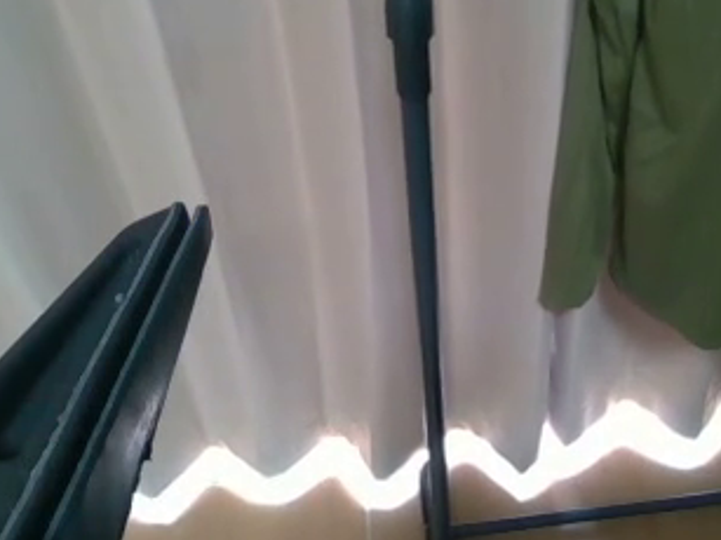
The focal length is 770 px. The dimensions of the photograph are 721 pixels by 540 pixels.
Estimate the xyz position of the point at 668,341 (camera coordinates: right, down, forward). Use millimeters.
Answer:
(423, 98, 1025)

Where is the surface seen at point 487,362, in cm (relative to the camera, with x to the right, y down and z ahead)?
(17.9, 12.9, 107.1)

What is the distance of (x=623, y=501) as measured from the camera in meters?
1.10

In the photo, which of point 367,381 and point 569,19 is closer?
point 569,19

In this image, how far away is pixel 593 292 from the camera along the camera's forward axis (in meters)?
0.86

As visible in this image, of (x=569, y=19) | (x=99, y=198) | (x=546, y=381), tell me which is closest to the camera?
(x=569, y=19)

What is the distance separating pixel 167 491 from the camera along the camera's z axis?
1.22 metres

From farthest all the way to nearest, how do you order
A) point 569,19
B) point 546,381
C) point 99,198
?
point 546,381 → point 99,198 → point 569,19

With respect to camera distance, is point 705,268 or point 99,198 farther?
point 99,198

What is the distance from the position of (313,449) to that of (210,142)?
569 mm

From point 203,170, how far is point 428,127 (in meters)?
0.31

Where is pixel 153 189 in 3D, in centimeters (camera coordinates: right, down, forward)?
(-22.5, -9.0, 86.5)

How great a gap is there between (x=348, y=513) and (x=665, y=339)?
0.53 metres

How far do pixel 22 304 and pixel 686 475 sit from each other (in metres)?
0.95

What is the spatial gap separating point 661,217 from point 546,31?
21.4 cm

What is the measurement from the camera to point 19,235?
35.80 inches

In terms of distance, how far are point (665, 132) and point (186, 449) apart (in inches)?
33.08

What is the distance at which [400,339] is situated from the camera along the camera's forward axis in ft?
3.31

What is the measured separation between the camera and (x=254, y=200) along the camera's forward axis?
869mm

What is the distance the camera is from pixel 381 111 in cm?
78.1

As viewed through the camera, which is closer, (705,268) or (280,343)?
(705,268)

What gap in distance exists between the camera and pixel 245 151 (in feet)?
2.71

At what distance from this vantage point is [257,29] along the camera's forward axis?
741mm
